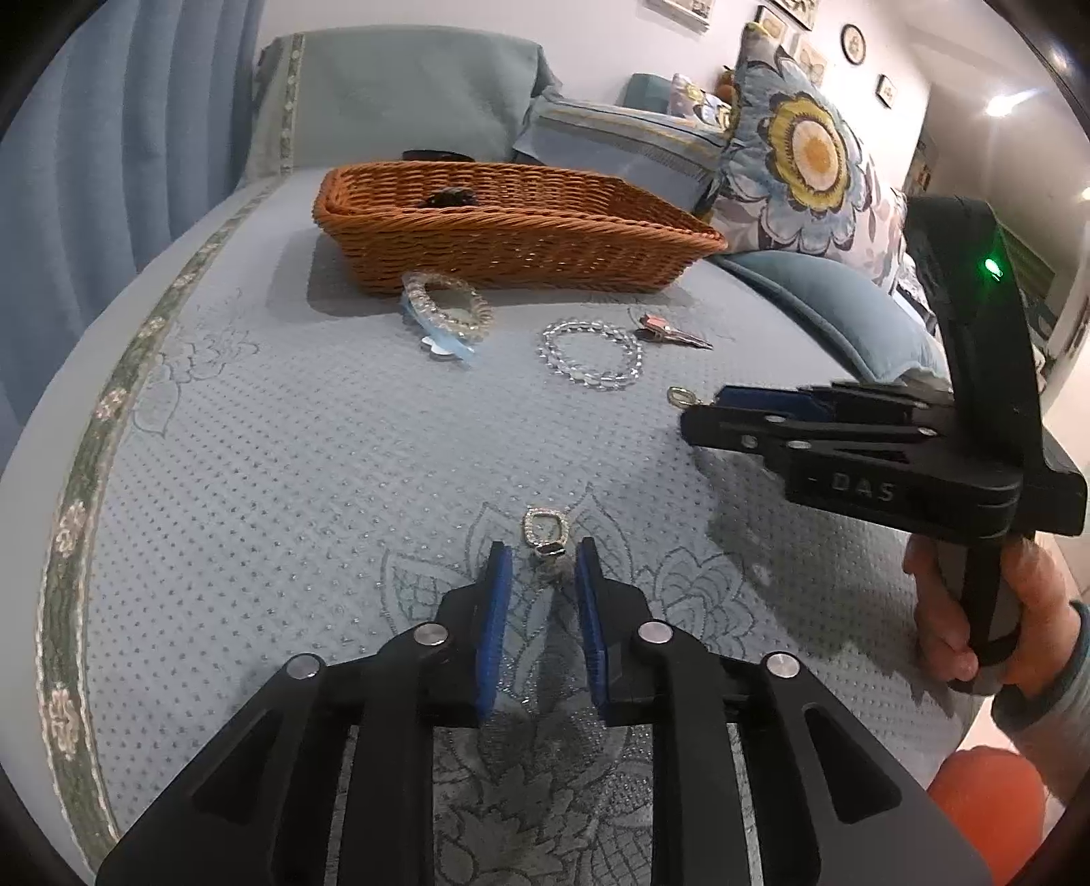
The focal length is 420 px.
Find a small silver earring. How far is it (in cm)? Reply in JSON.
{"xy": [546, 539], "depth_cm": 13.8}
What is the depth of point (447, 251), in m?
0.214
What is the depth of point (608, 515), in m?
0.149
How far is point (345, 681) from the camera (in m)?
0.067
